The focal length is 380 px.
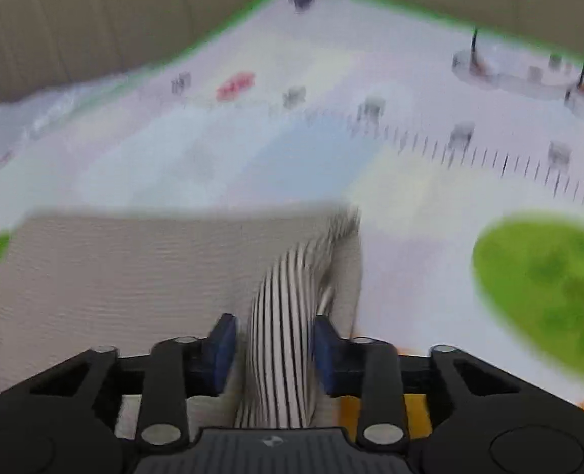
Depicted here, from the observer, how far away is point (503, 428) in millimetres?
54

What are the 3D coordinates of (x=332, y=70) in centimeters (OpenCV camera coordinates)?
(5.3, -21.3, 44.9)

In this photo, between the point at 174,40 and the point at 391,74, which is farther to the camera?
the point at 174,40

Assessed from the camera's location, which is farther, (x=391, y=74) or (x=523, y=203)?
(x=391, y=74)

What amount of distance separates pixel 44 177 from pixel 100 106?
16.3 cm

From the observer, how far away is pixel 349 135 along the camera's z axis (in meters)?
0.348

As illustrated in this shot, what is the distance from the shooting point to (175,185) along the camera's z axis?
347 mm

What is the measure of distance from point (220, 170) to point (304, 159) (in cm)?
8.1

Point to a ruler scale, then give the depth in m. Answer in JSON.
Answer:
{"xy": [496, 160], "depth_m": 0.292}

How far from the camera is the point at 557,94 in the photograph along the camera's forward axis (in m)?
0.354

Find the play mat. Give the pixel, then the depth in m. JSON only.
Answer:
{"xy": [217, 175], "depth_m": 0.345}

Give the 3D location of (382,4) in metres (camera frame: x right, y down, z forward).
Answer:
(0.141, -0.349, 0.480)

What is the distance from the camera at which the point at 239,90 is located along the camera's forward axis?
459mm

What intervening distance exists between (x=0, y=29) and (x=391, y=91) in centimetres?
96.3

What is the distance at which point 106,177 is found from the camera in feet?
1.257

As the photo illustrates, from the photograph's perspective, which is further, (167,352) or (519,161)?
(519,161)

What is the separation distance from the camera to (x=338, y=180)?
31.1cm

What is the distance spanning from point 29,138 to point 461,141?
0.670 metres

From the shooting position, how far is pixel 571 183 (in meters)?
0.258
